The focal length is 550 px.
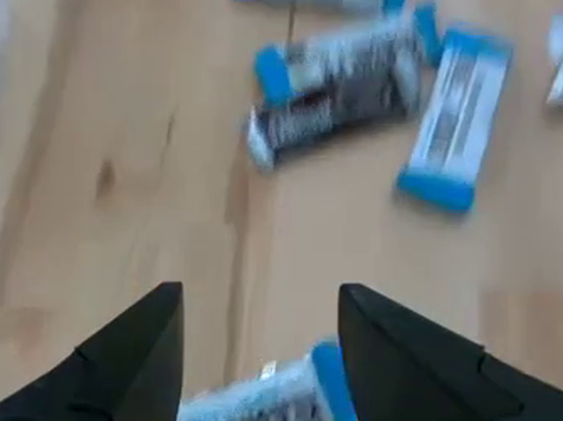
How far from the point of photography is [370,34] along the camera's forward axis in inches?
10.98

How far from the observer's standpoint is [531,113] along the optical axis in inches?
10.65

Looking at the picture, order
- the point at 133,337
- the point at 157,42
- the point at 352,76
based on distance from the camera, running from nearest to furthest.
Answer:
1. the point at 133,337
2. the point at 352,76
3. the point at 157,42

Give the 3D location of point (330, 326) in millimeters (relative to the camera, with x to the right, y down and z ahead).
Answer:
(20, 49, 232)

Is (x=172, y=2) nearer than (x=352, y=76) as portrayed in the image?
No

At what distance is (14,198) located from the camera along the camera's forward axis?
25.5 centimetres

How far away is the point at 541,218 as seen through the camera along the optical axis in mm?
250

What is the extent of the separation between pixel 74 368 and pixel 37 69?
0.263 m

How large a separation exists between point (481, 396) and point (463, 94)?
22.1cm

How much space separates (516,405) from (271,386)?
0.160 metres

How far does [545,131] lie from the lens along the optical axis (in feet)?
0.875

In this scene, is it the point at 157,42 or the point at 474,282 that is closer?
the point at 474,282

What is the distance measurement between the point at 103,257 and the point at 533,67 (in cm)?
22.6

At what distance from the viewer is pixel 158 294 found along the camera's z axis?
0.096 metres

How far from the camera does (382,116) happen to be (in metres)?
0.261

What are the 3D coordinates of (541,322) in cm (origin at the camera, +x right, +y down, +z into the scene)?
(10.4, 4.5, 23.3)

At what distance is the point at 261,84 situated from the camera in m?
0.277
